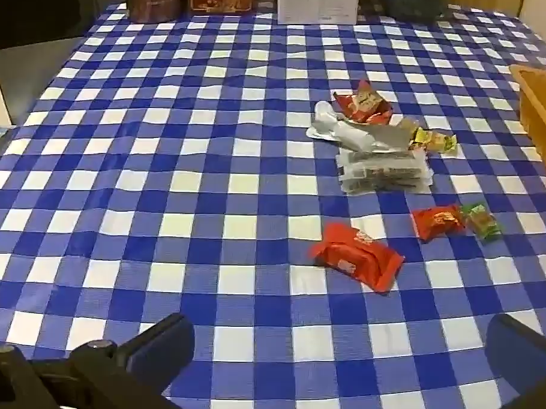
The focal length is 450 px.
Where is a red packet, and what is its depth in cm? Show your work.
Position in the image: (347, 249)
Edges: (323, 238), (395, 274)
Size in pixels = sqrt((395 - 323)^2 + (274 - 238)^2) = 80 px
Physical size ≈ 6.3 cm
Depth = focal length * physical size / size in pixels = 450 * 6.3 / 80 = 35.4 cm
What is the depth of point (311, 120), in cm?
49.6
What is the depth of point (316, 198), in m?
0.406
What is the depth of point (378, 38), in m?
0.679
